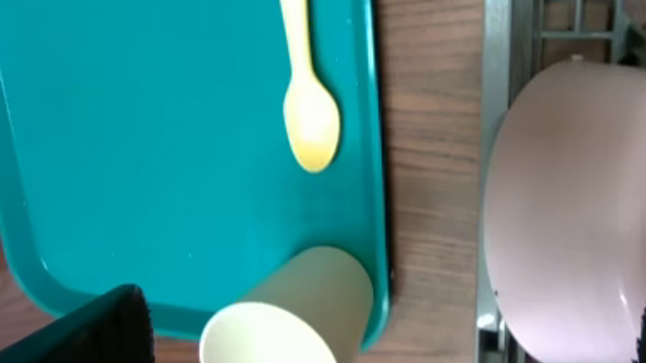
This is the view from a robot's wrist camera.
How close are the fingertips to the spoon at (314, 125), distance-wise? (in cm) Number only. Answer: 22.5
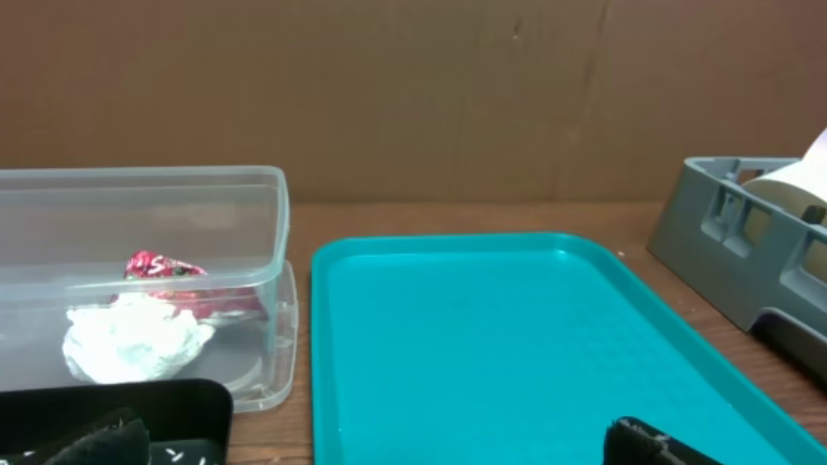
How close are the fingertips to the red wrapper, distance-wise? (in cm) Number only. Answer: 19.9
